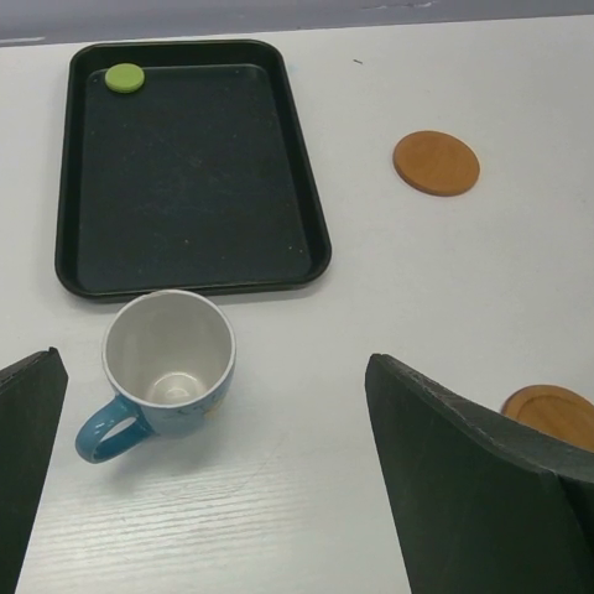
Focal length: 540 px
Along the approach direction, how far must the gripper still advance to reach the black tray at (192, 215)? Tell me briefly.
Looks like 12.1 inches.
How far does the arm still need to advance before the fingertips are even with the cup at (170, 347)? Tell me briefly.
5.6 inches forward.
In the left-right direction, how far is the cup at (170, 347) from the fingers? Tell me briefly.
Maybe 1.7 inches to the left.
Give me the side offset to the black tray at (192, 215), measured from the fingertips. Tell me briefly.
Roughly 1.5 inches to the left.
